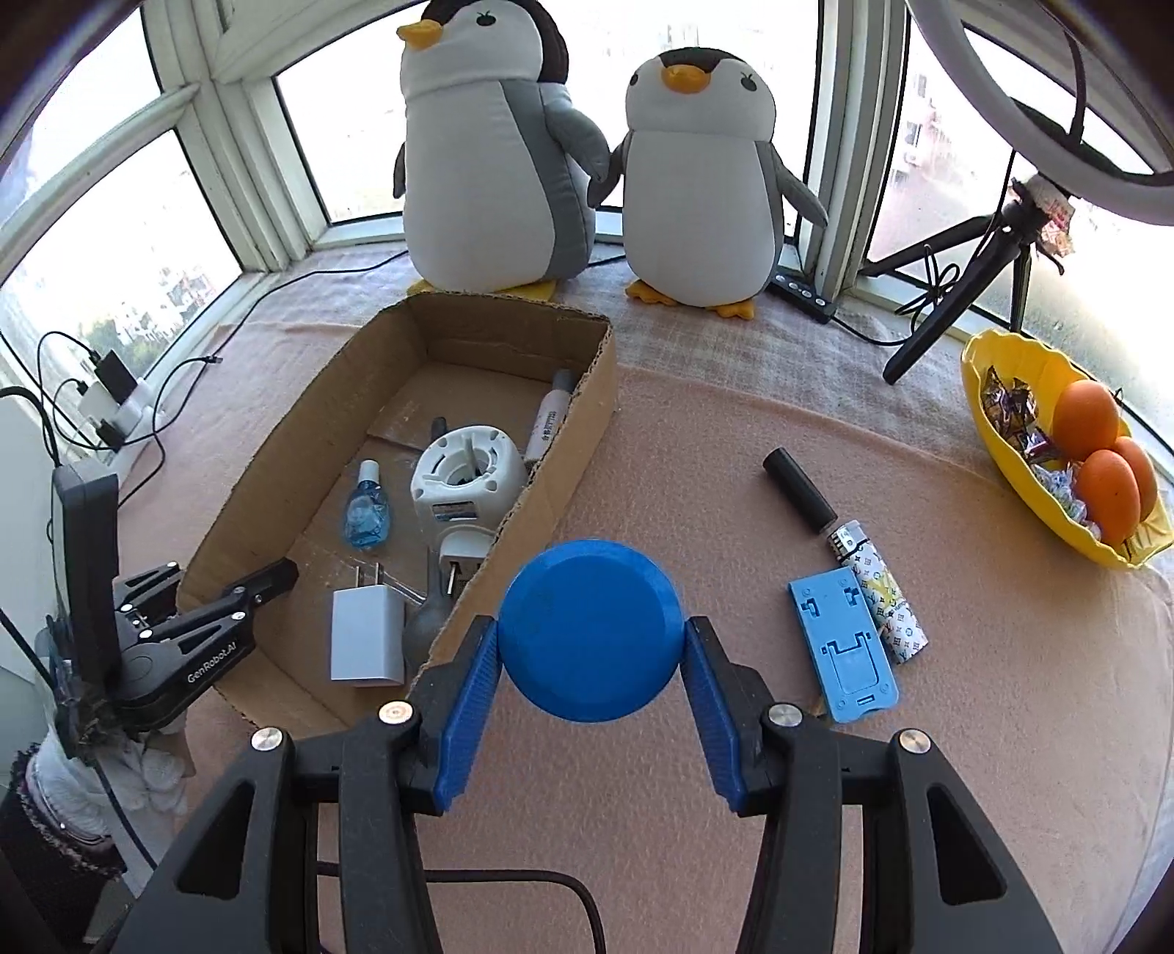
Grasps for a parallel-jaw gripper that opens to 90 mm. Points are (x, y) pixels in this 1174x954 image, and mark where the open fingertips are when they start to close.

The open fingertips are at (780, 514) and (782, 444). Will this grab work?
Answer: No

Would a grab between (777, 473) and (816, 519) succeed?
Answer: No

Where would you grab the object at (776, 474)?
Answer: [[774, 509], [817, 483]]

